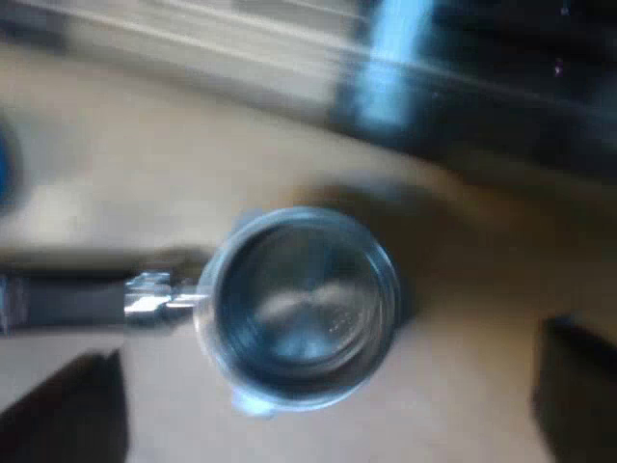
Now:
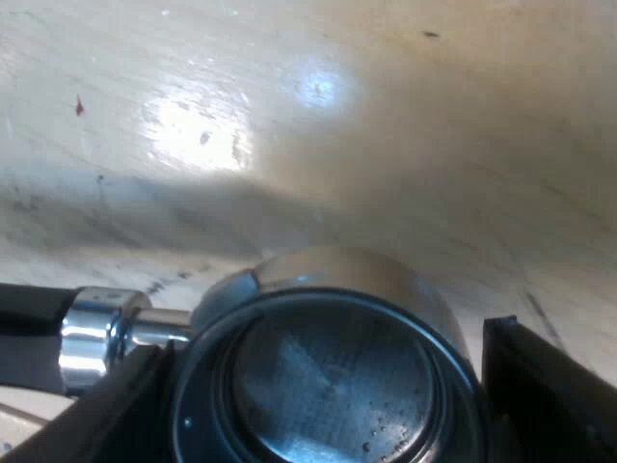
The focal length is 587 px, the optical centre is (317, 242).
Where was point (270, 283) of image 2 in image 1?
moved
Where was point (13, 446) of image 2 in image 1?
out of view
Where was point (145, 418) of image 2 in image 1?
on the gripper
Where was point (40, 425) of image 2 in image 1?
out of view
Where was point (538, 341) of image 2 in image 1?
on the gripper
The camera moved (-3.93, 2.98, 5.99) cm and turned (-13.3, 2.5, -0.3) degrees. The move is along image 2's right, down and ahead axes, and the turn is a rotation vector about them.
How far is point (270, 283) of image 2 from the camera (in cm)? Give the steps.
Same point in image 1: it moved, so can't triangulate
Depth by eye ≈ 10.1 cm
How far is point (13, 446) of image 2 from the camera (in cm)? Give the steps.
Same point in image 1: out of view, so can't triangulate
Depth by eye ≈ 22.7 cm
